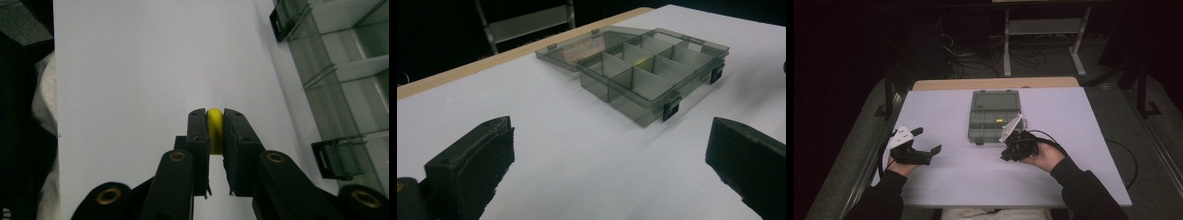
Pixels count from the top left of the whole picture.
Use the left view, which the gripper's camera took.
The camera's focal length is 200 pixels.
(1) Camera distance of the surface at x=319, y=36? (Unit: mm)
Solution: 138 millimeters.
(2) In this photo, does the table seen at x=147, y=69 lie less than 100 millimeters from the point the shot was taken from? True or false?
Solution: False
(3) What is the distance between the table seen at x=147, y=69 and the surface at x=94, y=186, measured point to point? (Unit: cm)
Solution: Somewhere around 10.9 centimeters.
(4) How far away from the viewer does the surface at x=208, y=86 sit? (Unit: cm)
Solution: 17.6 centimeters from the camera.
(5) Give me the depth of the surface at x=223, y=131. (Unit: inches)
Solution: Close to 3.5 inches.
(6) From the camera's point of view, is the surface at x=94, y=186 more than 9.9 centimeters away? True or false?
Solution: True
